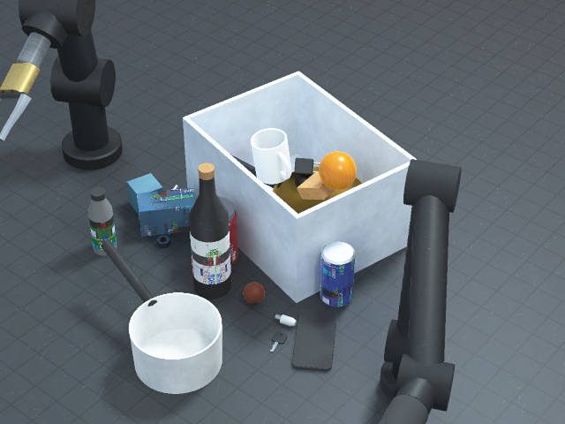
Looking at this photo, what's the depth of the mug at (271, 155), in feet? -> Roughly 7.7 ft.
Estimate how far from the lens the can at (337, 274) is. [feet] -> Roughly 7.3 ft.
what depth is the pot at (171, 336) at
[feet] -> Roughly 7.3 ft.
Could you estimate how far the phone at (314, 340) is from the camera, in feet? -> Roughly 7.3 ft.
I'd like the distance from the camera to the surface at (282, 263). [feet] -> Roughly 7.5 ft.
depth from camera for the surface at (497, 169)
[feet] -> Roughly 8.7 ft.
How far would I have to move to get from the surface at (335, 133) to the phone at (314, 340) in a straight line, in feet? -> Roughly 1.7 ft.
If you stretched a string from the pot at (171, 336) straight to the can at (337, 274), how long would it be, in feet? -> Roughly 1.1 ft.
